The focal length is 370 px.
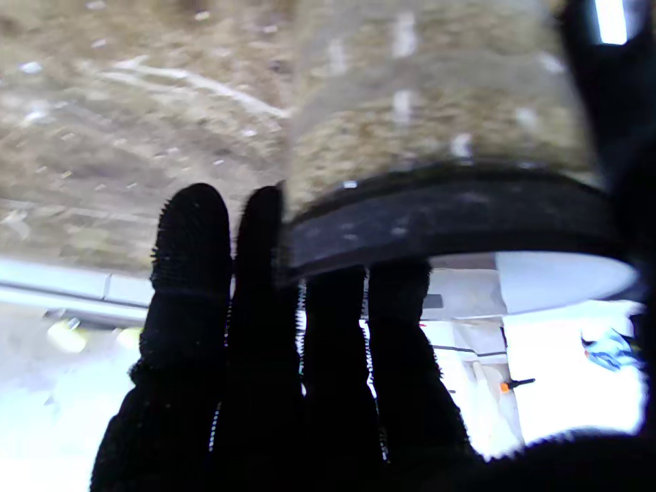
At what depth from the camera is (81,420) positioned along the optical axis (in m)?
0.486

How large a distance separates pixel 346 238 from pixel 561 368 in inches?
47.04

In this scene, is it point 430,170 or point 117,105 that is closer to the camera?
point 430,170

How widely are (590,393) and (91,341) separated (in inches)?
47.15

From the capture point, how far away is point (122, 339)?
21.64 inches

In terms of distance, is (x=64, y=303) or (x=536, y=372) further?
(x=536, y=372)

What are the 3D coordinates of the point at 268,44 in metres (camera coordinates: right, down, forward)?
(-0.021, -0.071, 0.132)

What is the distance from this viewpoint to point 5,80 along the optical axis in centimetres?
15.3

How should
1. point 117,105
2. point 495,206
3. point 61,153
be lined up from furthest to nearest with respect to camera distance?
point 61,153 → point 117,105 → point 495,206

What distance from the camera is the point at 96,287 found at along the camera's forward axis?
0.528 metres

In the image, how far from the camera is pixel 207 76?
5.81 inches

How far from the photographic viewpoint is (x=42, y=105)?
0.168 meters

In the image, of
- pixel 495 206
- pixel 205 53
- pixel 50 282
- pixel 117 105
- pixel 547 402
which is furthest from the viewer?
pixel 547 402

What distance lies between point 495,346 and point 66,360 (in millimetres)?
949

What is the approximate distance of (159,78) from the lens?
0.494 feet

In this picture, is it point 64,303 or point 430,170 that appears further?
point 64,303

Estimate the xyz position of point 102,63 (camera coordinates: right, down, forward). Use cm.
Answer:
(-8.4, -6.9, 14.3)

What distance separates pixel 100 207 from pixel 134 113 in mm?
130

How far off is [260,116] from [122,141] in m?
0.076

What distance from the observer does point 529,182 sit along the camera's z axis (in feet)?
0.221

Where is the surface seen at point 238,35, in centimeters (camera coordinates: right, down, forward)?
(-3.0, -7.2, 12.9)

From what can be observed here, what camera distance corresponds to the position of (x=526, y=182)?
6.7 cm

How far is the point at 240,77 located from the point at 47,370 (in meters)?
0.512
